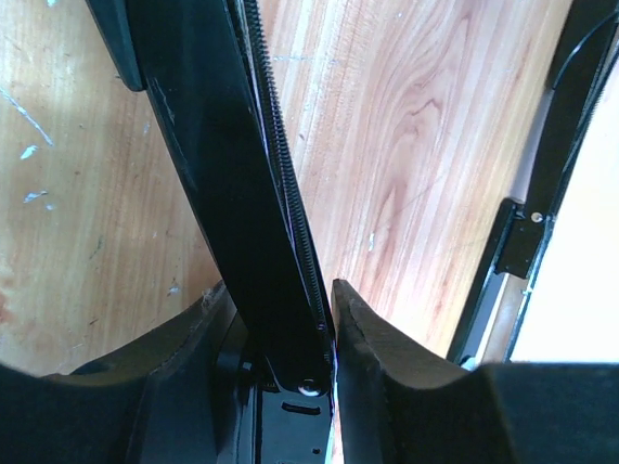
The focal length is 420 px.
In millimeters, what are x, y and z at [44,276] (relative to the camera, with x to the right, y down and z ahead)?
(-70, 12, 110)

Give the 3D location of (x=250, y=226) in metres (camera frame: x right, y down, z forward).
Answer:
(-0.013, -0.001, 0.091)

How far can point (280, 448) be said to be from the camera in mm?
127

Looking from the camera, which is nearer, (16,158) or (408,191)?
(16,158)

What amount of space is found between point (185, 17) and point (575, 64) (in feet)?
0.87

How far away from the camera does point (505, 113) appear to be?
247 millimetres

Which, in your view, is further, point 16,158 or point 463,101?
point 463,101

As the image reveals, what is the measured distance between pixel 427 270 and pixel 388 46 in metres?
0.13

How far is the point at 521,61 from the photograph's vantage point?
0.24 meters

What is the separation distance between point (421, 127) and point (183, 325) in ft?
0.48

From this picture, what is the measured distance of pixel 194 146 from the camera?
0.08m

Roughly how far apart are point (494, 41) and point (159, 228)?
191mm

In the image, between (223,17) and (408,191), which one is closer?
(223,17)

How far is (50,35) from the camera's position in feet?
0.31

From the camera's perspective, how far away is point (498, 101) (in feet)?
0.78

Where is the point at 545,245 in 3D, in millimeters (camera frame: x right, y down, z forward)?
(155, 9, 277)

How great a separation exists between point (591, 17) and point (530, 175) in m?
0.10

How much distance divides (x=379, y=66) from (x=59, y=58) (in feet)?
0.38

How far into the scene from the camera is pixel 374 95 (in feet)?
0.56

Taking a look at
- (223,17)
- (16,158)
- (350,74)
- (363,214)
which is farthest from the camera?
(363,214)

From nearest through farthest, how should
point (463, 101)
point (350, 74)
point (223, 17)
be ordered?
point (223, 17) < point (350, 74) < point (463, 101)

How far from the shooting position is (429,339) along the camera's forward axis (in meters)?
0.28

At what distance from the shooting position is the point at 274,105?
83 mm
